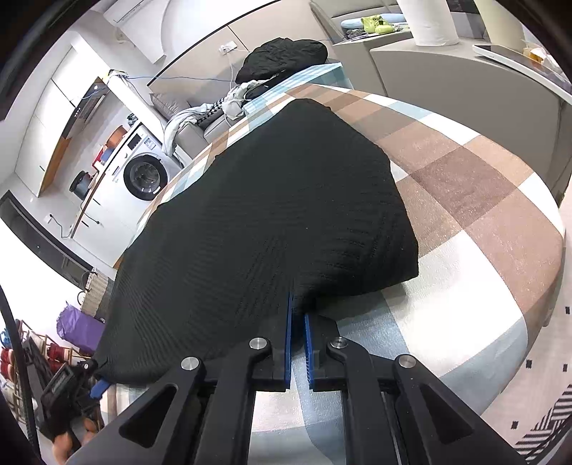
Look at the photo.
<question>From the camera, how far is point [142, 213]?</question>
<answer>203.3 centimeters</answer>
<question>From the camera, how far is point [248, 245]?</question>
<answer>18.4 centimeters</answer>
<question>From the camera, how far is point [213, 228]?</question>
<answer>22.8 centimeters</answer>
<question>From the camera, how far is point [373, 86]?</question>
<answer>66.8 centimeters</answer>
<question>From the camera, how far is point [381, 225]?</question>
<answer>11.4 centimeters</answer>
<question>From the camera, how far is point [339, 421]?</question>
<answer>9.3 centimeters</answer>
